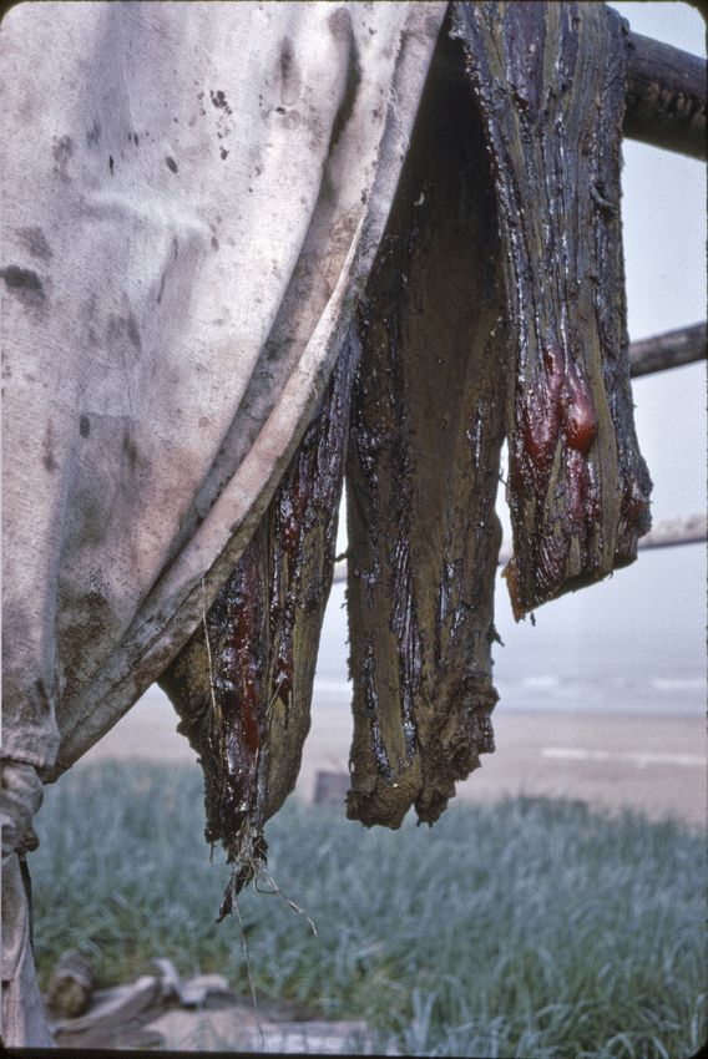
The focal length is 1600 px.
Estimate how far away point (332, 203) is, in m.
1.085
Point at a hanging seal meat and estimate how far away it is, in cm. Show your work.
Position in the image: (428, 472)
Endpoints: (397, 821), (446, 42)
Size in pixels = sqrt((446 - 397)^2 + (821 - 42)^2) = 781 px
True size ≈ 58.0 cm
Depth = focal length * true size / size in pixels = 1600 * 58.0 / 781 = 118.8 cm
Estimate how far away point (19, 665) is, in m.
0.930
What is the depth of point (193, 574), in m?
1.016
